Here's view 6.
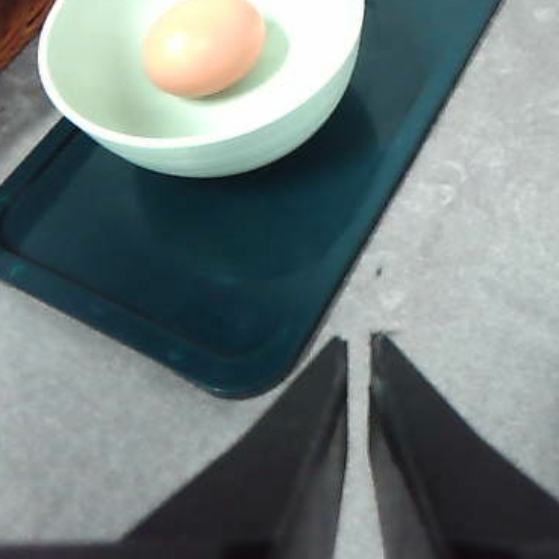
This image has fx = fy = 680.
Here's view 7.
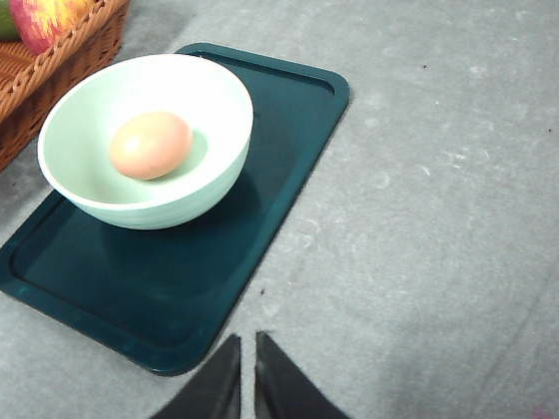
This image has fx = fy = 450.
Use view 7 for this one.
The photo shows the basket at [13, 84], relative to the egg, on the left.
